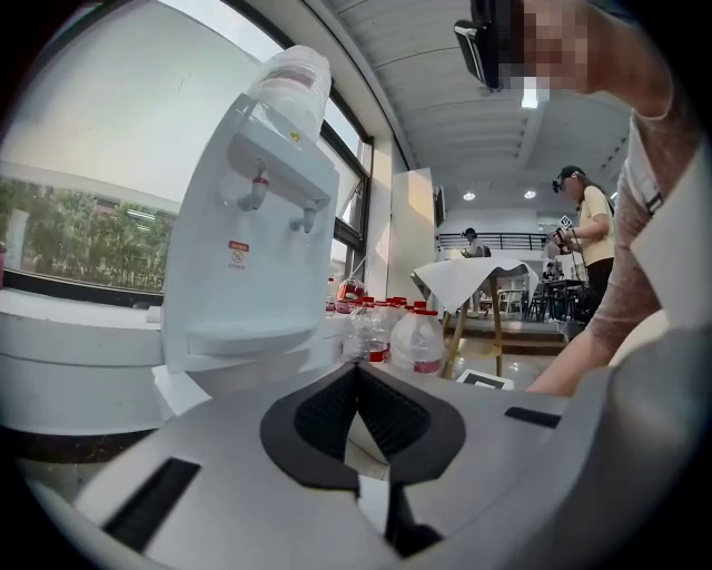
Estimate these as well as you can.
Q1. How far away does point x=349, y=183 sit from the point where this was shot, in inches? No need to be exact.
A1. 65

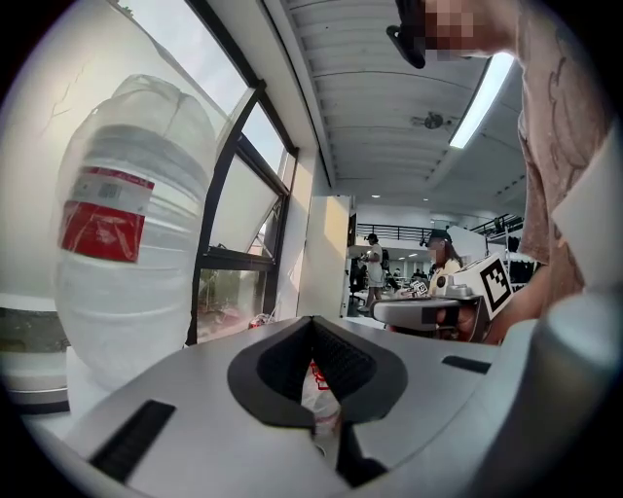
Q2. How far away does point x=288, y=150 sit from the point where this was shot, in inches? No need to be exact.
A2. 65

